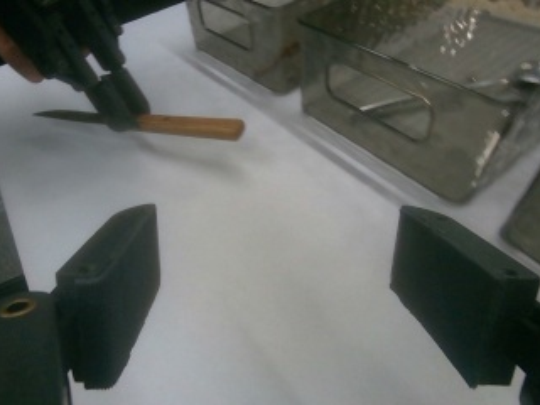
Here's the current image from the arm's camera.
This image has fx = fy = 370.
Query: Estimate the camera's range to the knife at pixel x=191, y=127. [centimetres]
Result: 26.4 centimetres
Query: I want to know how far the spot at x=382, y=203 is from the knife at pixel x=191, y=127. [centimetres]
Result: 14.3 centimetres
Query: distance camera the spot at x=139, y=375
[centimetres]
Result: 17.9 centimetres
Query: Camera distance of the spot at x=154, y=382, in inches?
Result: 7.0 inches
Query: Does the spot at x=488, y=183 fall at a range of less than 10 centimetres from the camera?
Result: no
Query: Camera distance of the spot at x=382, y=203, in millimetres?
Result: 245 millimetres
